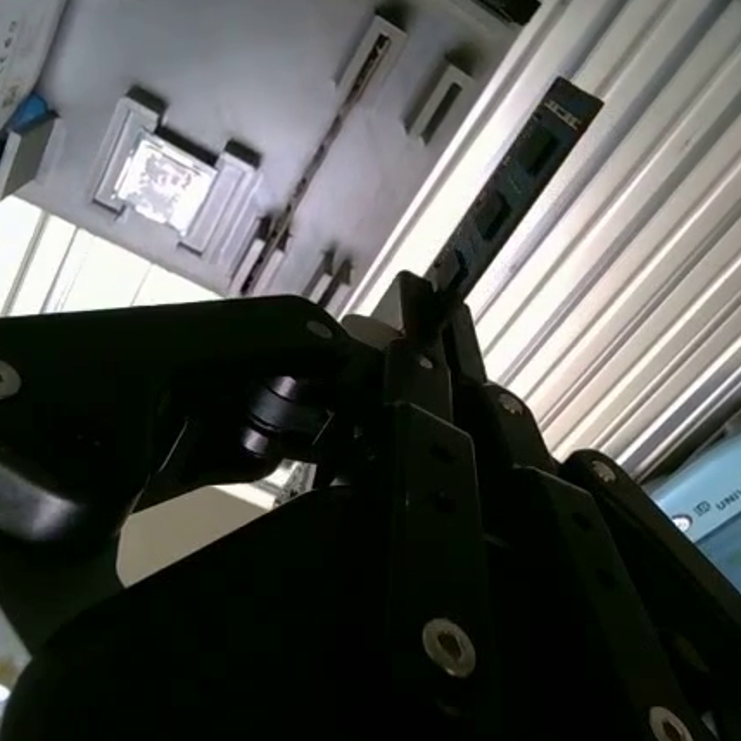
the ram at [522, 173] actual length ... 4.9 centimeters
